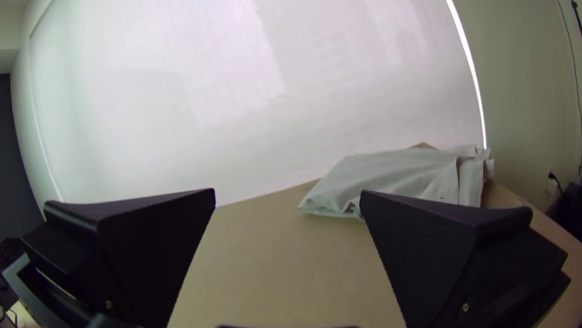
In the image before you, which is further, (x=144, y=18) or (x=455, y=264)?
(x=144, y=18)

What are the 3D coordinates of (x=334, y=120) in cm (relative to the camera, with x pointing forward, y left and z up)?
(56.5, -10.8, 10.7)

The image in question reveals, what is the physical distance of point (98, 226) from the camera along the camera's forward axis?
0.130 feet

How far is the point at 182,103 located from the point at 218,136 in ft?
0.47

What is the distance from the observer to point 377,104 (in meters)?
0.55

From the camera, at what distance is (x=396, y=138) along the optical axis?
0.56 m

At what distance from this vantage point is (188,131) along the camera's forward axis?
602 mm

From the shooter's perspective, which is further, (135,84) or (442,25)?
(135,84)

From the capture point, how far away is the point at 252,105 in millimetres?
570

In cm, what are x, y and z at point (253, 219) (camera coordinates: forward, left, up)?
(48.6, 7.9, -12.2)

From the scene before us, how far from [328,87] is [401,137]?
23.5 cm

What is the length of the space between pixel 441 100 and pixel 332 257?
526 millimetres

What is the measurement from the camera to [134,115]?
1.981 ft

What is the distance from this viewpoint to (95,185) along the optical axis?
698mm

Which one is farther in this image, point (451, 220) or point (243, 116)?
point (243, 116)

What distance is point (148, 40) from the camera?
1.748ft

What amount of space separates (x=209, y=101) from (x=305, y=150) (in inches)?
11.25
